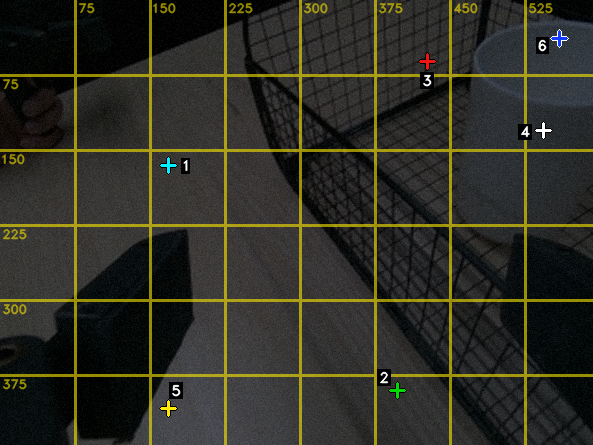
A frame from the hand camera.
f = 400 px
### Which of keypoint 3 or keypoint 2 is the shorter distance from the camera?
keypoint 2

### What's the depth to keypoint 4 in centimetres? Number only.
17.1

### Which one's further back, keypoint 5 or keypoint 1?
keypoint 1

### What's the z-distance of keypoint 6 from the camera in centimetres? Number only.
20.0

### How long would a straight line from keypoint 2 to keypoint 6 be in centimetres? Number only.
19.9

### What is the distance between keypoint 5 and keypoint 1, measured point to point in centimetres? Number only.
21.1

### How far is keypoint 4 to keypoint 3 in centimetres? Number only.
25.6

